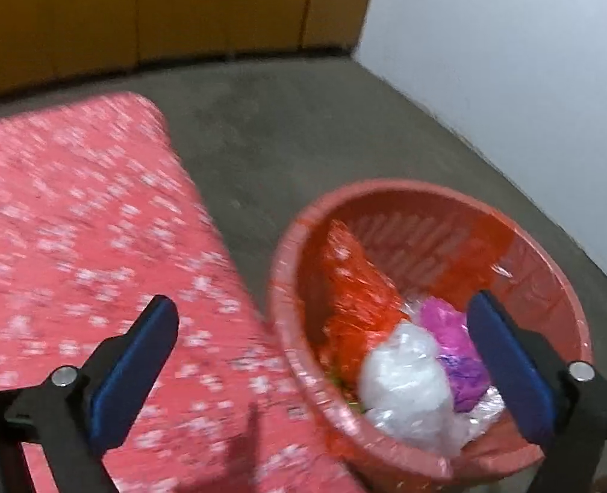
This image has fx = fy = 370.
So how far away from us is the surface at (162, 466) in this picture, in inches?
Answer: approximately 6.3 in
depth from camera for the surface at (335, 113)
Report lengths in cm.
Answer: approximately 141.8 cm
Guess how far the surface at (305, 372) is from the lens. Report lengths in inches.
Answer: approximately 8.3 in
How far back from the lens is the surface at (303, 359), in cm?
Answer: approximately 21.6 cm
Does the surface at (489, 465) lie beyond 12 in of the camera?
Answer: no
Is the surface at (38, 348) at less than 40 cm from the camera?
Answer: yes
